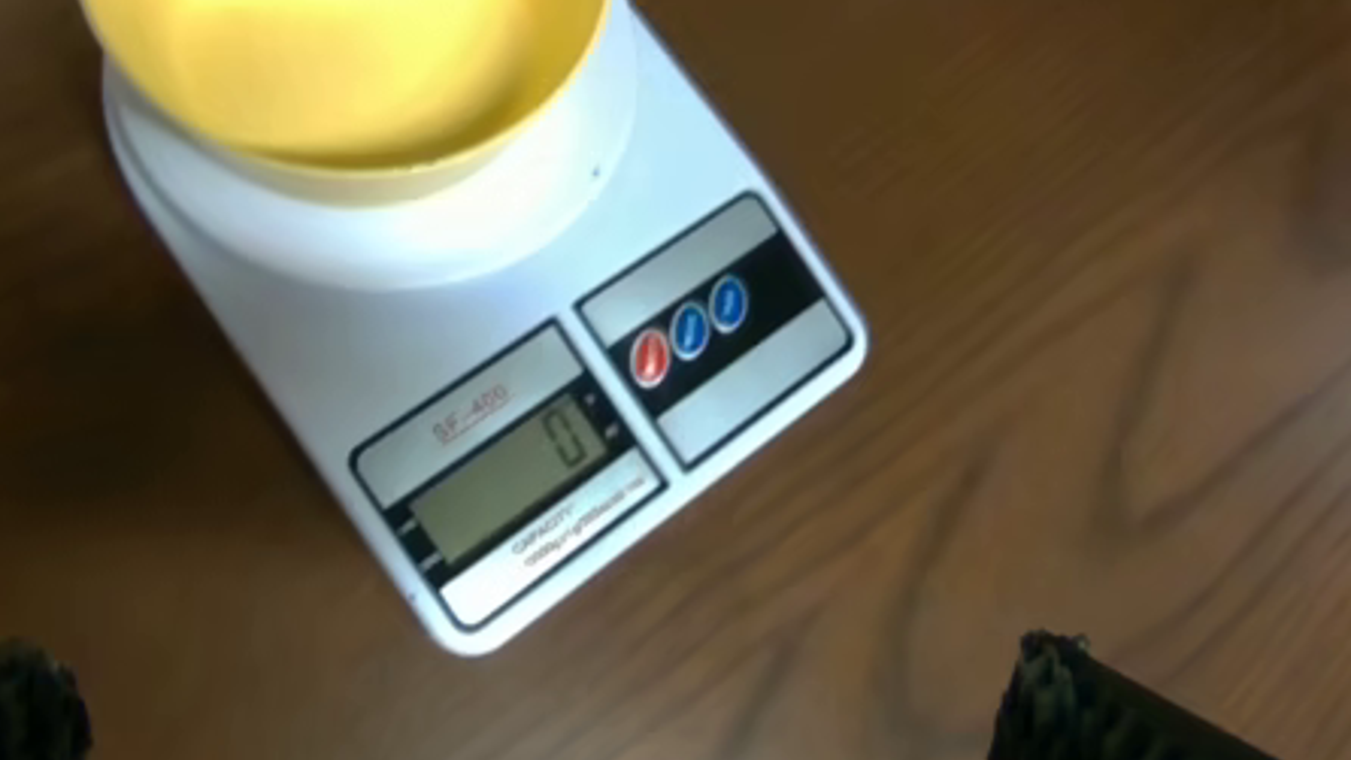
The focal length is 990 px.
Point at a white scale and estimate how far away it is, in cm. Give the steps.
Pixel: (534, 340)
Edge pixels: (264, 384), (693, 88)
Span in pixels = √((693 − 264)² + (384 − 88)²) = 521 px
Actual span ≈ 14.9 cm
Distance from the camera = focal length × actual span ÷ span in pixels = 990 × 14.9 ÷ 521 = 28.3 cm
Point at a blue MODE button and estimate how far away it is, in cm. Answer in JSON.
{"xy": [731, 295], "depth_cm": 27.9}
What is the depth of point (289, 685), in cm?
24.9
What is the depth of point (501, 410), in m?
0.26
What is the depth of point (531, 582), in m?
0.25
